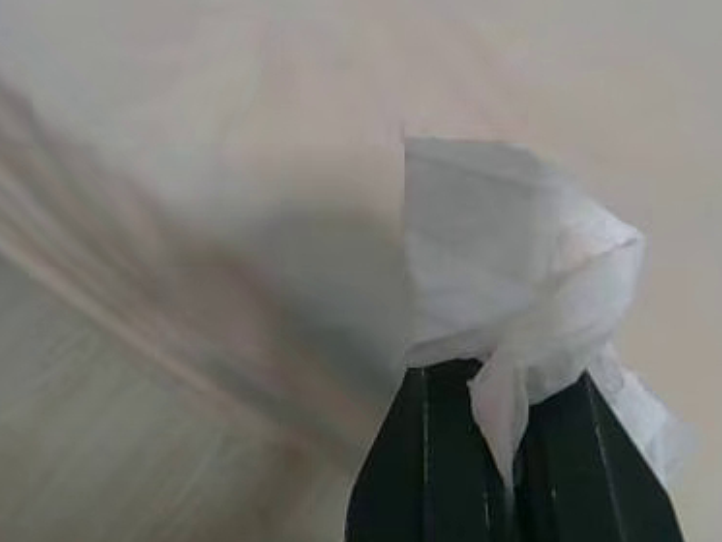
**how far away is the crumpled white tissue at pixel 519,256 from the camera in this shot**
8.4 cm.

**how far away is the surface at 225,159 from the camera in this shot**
25.5 cm.

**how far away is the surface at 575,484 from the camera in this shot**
7.0 cm.

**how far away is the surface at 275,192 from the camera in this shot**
25.1 cm.

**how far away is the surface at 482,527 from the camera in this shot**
6.9 cm.

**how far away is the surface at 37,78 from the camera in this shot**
26.3 cm.

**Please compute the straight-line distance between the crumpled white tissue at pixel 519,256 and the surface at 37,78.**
22.7 cm.

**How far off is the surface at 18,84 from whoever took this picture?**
26.3 cm.

